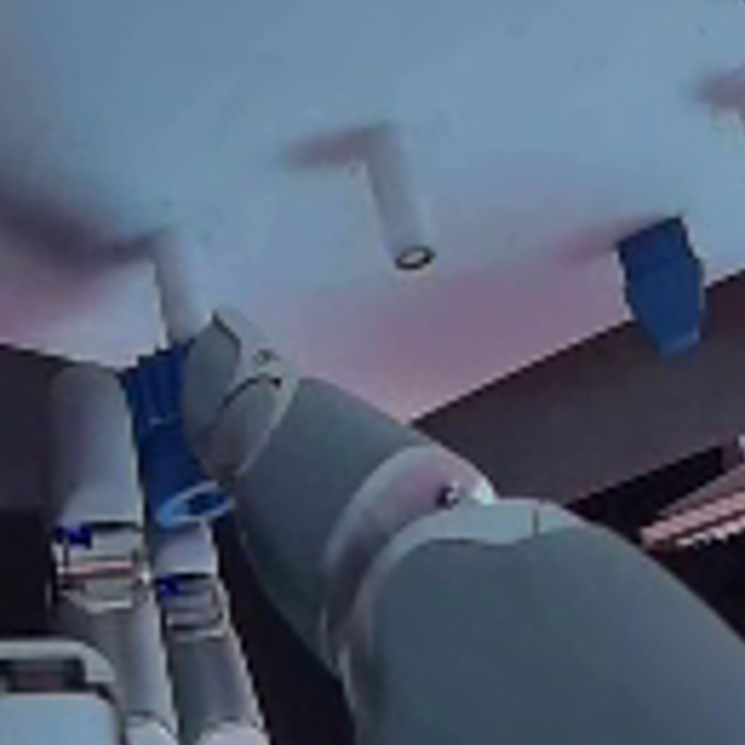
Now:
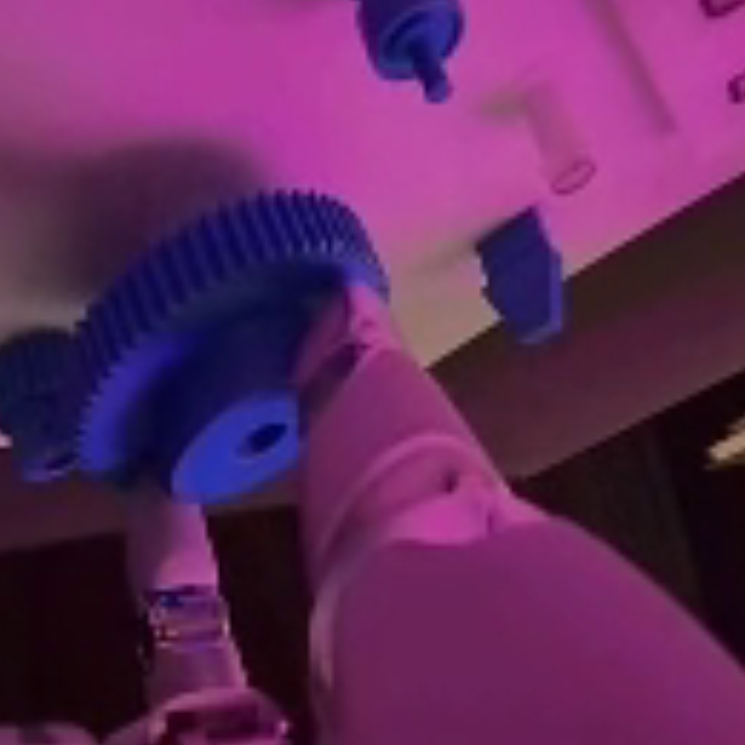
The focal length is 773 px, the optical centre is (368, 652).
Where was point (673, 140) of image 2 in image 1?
out of view
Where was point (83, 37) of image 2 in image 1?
out of view
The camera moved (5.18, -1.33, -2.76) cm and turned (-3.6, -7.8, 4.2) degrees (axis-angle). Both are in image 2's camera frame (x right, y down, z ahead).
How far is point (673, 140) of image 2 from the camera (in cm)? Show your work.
Match in image 1: out of view, so can't triangulate
Depth by eye ~ 17.3 cm
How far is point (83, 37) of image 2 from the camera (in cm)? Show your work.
Match in image 1: out of view, so can't triangulate
Depth by eye ~ 8.6 cm
